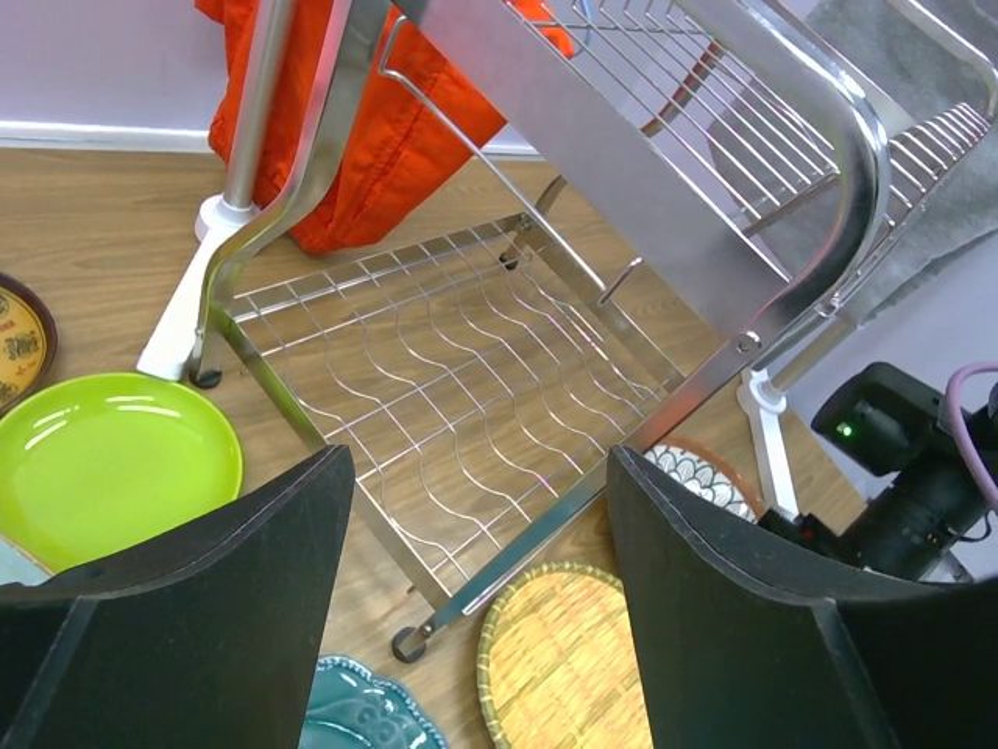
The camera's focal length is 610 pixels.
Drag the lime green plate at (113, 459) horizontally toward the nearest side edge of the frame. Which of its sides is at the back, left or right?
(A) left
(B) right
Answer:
B
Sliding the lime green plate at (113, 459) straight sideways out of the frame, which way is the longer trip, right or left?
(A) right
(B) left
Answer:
A
